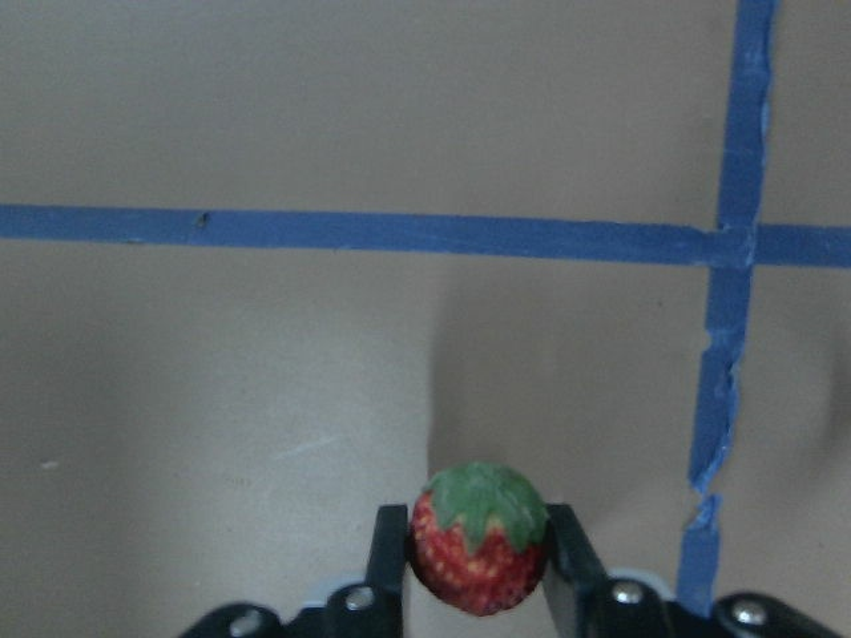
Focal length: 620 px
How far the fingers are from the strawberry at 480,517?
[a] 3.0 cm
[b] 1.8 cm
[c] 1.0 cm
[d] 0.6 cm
a

